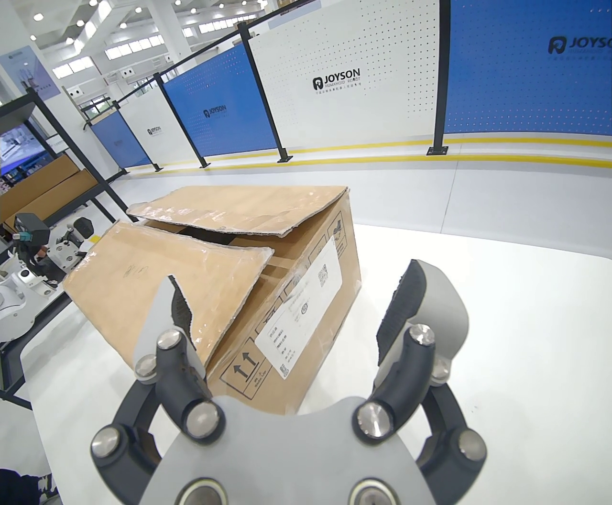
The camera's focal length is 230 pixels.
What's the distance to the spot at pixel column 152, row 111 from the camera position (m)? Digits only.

2.88

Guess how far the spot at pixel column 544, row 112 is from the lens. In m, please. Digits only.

1.31

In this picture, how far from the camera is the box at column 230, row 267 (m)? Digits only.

0.18

